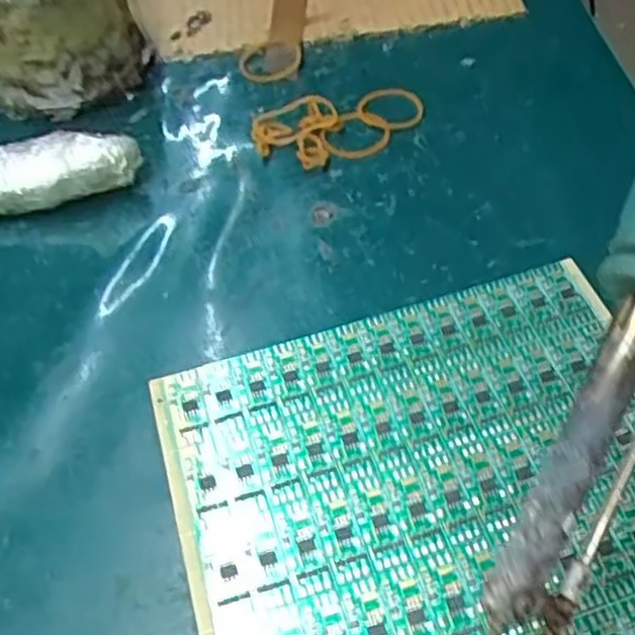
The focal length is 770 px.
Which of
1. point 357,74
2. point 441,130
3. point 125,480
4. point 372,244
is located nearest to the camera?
point 125,480

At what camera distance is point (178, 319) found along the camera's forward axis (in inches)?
12.08

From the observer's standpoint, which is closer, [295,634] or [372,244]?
[295,634]

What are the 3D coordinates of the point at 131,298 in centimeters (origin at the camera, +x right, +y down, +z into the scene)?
(-7.2, -0.6, 31.6)

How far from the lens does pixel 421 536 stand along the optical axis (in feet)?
0.75

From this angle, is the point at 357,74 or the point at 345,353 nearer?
the point at 345,353

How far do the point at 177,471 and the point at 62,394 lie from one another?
0.190ft

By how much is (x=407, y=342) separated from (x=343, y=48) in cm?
20.8

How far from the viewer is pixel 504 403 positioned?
0.26 meters

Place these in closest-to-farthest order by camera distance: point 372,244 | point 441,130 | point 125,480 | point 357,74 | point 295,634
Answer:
point 295,634
point 125,480
point 372,244
point 441,130
point 357,74

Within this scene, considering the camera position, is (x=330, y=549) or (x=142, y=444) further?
(x=142, y=444)

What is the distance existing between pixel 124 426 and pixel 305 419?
0.06 meters

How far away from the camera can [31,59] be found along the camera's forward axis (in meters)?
0.38

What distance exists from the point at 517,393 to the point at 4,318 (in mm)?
200

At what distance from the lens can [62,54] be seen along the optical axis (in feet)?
1.25

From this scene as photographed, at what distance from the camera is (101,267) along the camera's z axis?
1.072ft

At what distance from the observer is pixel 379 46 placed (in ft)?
1.36

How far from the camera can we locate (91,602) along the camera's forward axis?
9.07 inches

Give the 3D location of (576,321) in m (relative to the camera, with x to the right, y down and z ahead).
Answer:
(0.095, 0.001, 0.274)

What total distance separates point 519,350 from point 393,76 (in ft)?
0.61

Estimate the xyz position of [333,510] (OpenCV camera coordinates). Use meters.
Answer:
(0.005, 0.061, 0.238)

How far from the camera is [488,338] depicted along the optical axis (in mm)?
276

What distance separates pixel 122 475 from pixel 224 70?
0.24 metres
